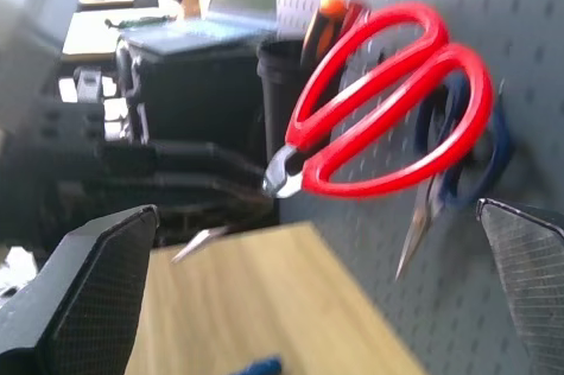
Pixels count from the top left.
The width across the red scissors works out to 0.084 metres.
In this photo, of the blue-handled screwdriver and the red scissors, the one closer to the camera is the red scissors.
